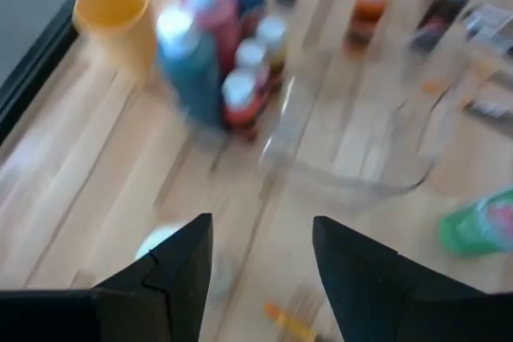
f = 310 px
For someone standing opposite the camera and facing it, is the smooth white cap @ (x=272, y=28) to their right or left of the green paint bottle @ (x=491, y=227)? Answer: Right
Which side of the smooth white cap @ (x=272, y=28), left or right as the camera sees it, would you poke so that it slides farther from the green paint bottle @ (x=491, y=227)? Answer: Right
